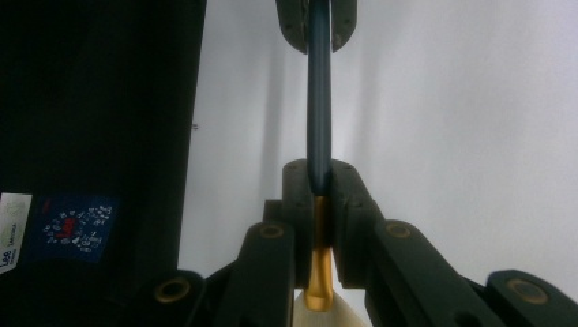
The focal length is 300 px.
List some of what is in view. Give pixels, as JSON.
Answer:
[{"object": "gold collar", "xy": [316, 266]}]

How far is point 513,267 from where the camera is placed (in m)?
0.151

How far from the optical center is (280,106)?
0.488 ft

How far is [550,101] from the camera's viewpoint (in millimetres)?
149

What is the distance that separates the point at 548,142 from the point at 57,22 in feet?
0.882

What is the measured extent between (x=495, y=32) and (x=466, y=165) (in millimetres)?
69

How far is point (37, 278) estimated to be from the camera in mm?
173

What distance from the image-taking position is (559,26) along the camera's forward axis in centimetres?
14.8

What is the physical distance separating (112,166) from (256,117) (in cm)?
10.0

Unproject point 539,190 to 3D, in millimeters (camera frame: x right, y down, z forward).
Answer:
(128, 14, 150)

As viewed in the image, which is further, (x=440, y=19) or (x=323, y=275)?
(x=440, y=19)

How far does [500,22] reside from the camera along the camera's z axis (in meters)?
0.148

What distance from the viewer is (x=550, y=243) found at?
151 mm

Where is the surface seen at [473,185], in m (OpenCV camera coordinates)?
(0.094, 0.012, 0.150)

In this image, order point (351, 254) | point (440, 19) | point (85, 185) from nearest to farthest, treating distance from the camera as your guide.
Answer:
1. point (351, 254)
2. point (440, 19)
3. point (85, 185)

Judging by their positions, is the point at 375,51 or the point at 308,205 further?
the point at 375,51

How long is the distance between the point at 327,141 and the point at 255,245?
0.039 metres

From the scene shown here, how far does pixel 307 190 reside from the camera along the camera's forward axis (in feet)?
0.264
